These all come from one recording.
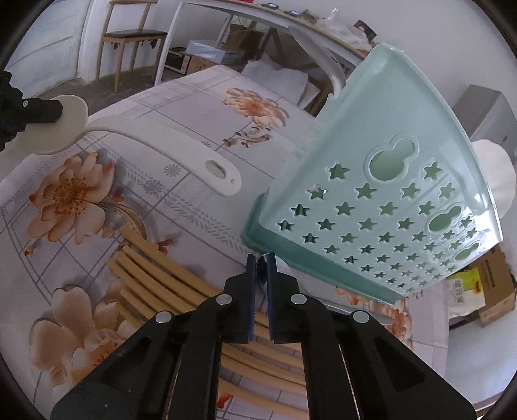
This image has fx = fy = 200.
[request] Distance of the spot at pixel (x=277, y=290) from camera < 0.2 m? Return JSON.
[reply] {"value": true}
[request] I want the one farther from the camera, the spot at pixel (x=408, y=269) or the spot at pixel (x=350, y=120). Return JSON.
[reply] {"value": "spot at pixel (x=408, y=269)"}
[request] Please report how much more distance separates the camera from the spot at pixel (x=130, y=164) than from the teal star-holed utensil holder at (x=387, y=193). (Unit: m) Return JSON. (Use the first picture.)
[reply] {"value_m": 0.047}
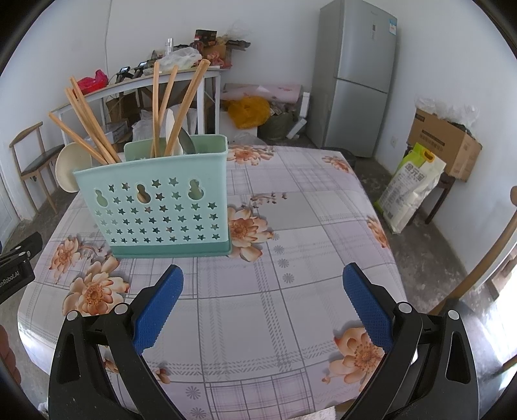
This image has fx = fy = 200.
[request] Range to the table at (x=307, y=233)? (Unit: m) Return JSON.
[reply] {"value_m": 0.303}
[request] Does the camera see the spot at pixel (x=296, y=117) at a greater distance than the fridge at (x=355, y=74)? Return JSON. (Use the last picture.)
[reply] {"value": true}
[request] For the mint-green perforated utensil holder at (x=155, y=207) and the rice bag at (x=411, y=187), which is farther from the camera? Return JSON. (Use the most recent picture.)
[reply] {"value": "rice bag"}
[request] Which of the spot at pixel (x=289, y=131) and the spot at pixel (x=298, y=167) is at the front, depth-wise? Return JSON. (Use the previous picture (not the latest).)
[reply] {"value": "spot at pixel (x=298, y=167)"}
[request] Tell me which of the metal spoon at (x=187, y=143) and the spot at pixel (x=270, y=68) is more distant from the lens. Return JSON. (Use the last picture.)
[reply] {"value": "spot at pixel (x=270, y=68)"}
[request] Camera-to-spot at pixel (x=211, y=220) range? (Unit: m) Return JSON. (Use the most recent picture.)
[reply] {"value_m": 0.221}
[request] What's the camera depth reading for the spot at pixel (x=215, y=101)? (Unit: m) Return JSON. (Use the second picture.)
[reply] {"value_m": 1.285}
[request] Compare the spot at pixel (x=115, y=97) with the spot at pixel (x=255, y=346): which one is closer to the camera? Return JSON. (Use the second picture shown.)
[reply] {"value": "spot at pixel (x=255, y=346)"}
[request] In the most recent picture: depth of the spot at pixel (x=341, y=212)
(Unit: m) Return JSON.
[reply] {"value_m": 0.349}
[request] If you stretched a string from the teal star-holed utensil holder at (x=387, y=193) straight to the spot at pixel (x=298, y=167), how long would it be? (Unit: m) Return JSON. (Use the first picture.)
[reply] {"value_m": 0.048}
